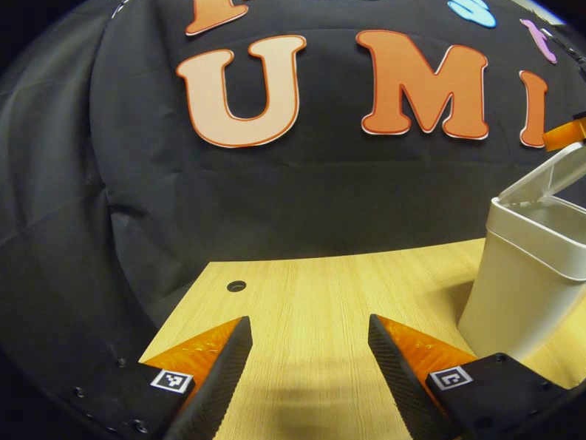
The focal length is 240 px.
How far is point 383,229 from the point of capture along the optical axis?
0.629 metres

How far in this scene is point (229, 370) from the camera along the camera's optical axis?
0.309ft

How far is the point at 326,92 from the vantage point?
1.531ft

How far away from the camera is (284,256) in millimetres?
698

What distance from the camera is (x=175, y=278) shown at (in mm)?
651

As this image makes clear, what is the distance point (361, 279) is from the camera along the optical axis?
580mm

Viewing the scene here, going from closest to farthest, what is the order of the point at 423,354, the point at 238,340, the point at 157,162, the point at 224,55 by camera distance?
the point at 423,354 → the point at 238,340 → the point at 224,55 → the point at 157,162

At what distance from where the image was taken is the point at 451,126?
1.525 feet

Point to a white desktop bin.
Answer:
[532, 285]

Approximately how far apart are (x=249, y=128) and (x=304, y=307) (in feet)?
1.616

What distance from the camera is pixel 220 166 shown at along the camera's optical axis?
1.880 ft

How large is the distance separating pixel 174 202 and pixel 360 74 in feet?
2.012

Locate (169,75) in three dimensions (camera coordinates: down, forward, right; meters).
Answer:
(-0.431, 0.455, -0.335)

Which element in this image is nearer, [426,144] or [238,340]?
[238,340]

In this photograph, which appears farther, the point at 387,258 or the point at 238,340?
the point at 387,258

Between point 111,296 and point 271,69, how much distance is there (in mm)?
741

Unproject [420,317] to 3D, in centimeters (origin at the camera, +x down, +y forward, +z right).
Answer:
(23.8, 41.4, 26.8)

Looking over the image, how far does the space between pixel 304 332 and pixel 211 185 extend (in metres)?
0.466

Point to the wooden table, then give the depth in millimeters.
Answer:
[307,296], 549 millimeters
